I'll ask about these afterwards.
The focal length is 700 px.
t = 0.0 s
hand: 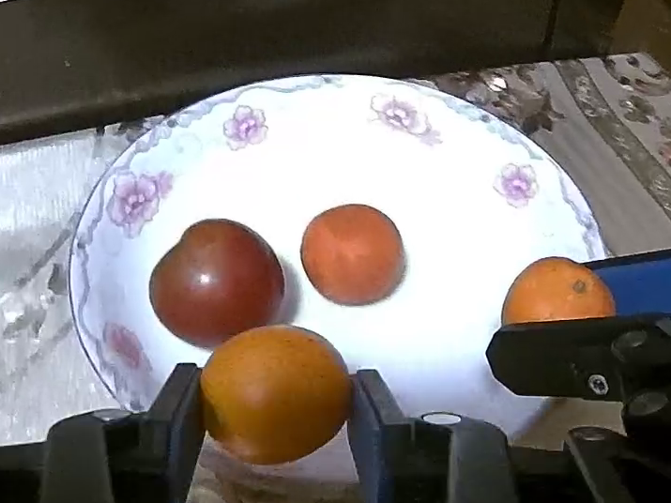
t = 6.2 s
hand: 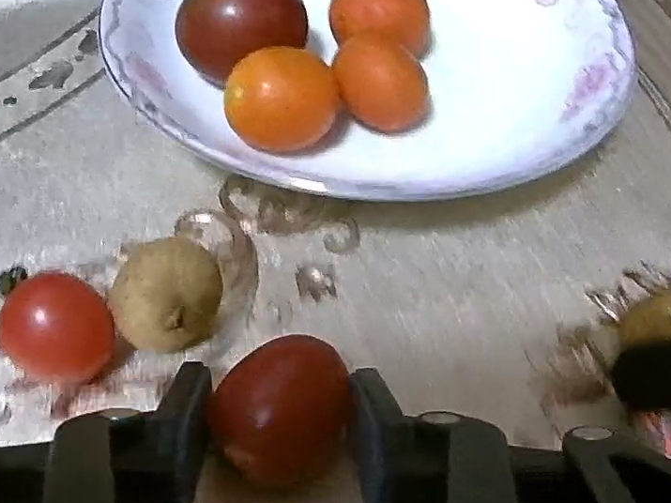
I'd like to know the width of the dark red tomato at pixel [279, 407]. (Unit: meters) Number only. 0.032
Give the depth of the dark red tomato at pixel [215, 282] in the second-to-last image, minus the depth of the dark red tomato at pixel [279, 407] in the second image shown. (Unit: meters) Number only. 0.077
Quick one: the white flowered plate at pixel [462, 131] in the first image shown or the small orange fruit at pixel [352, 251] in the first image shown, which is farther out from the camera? white flowered plate
